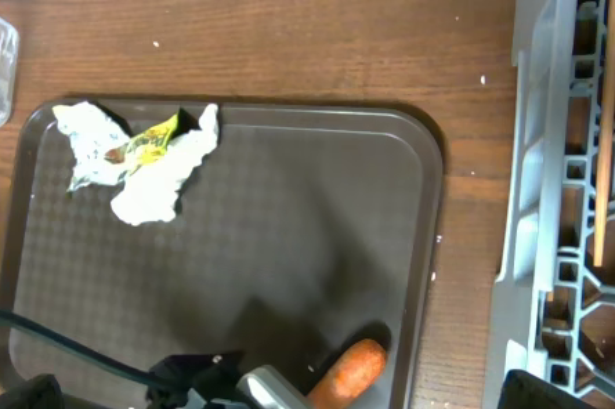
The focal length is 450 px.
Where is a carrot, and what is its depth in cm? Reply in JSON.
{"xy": [360, 366], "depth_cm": 31.7}
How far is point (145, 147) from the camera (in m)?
0.391
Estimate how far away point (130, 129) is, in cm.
42.5
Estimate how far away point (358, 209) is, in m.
0.352
